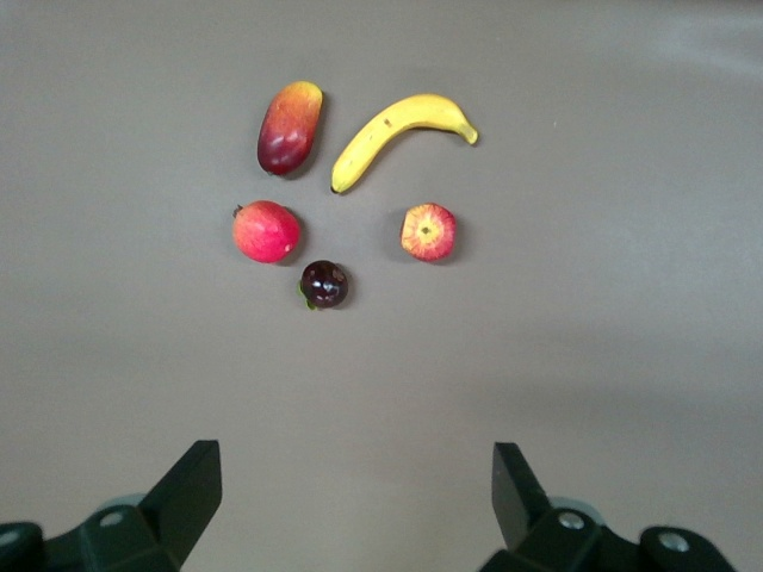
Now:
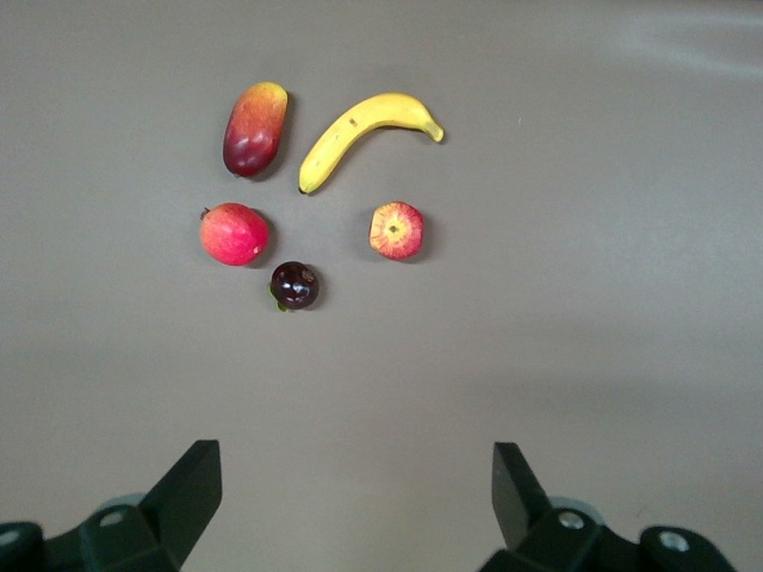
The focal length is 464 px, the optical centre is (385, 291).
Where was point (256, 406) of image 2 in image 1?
[283, 403]
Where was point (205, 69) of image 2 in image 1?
[241, 68]
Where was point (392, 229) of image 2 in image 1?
[425, 230]
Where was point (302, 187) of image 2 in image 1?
[334, 187]
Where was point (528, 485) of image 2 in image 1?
on the gripper
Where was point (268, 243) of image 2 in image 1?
[299, 241]
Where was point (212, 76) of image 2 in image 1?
[248, 75]
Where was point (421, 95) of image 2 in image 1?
[456, 97]
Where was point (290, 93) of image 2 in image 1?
[325, 93]
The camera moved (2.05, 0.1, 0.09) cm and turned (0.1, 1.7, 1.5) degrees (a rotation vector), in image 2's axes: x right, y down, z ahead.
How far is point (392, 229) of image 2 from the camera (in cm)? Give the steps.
Match in image 1: (425, 230)
Lens distortion: small
Corrected for the turn = (425, 230) rotated by (-0.1, -1.7, -1.5) degrees = (410, 230)
Shift in x = 410 - 392 = 18 px
Pixels from centre = 410 - 385 = 25 px
Depth = (focal length * move right - pixels from centre * move ahead) / shift = (464 * 2.05 - 25 * 0.09) / 18 = (951.2 - 2.25) / 18 = 948.95 / 18 = 52.7 cm
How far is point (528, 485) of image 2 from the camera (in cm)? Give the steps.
Match in image 1: it moves with the camera, so can't triangulate
Estimated depth ~ 12.1 cm
